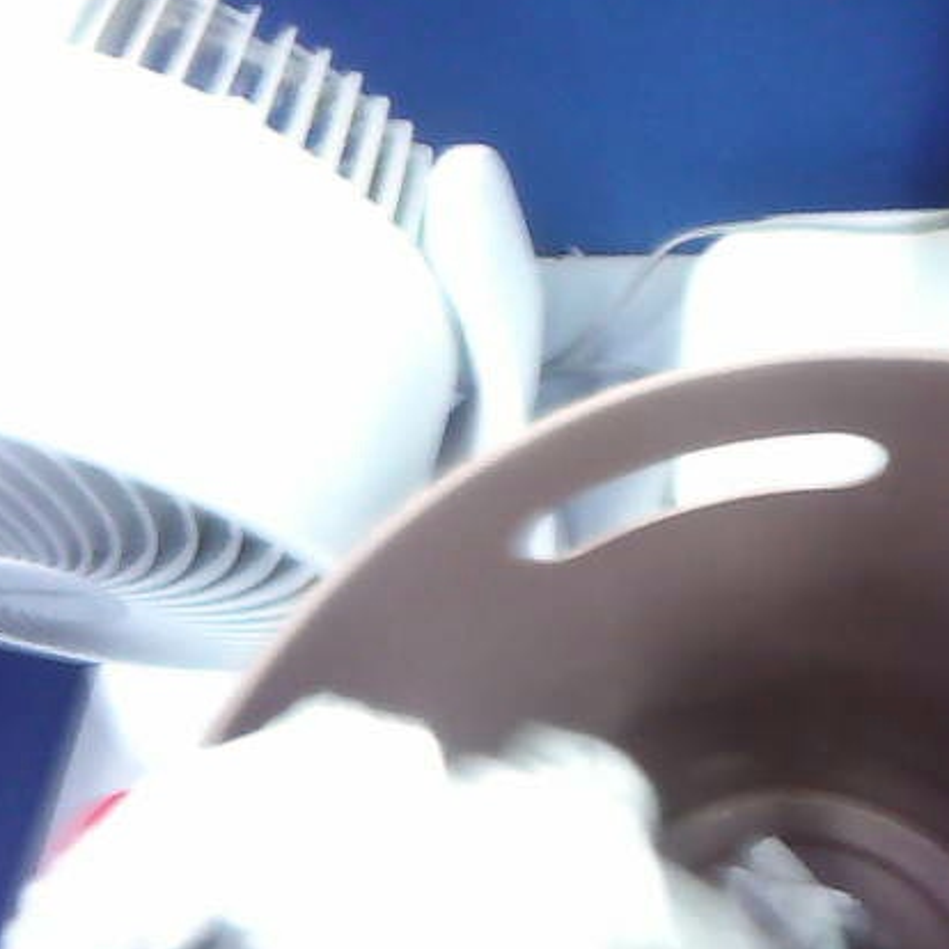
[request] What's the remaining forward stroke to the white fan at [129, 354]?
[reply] 16 cm in the pointing direction.
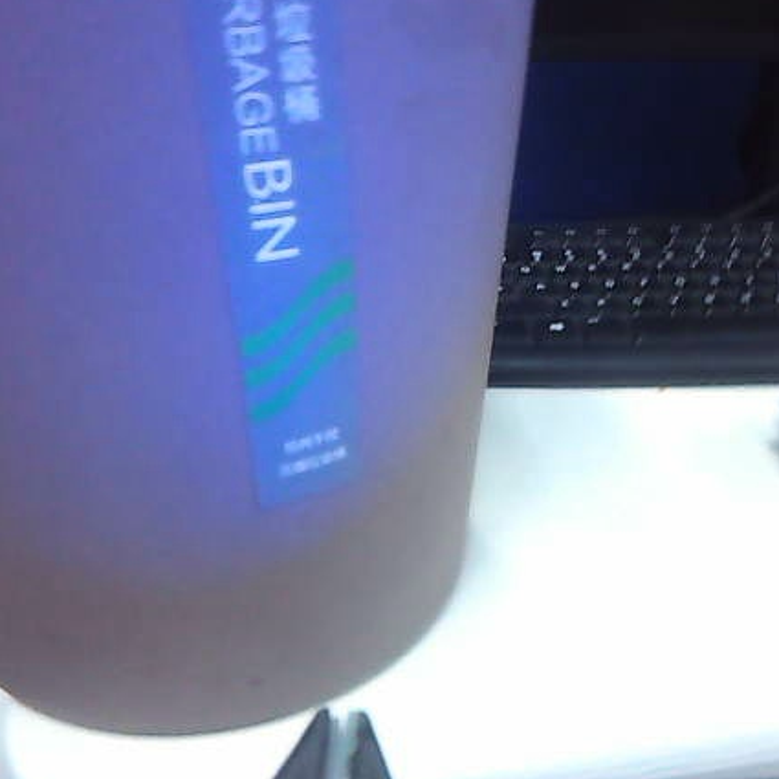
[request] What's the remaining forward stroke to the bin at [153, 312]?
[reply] 8 cm in the pointing direction.
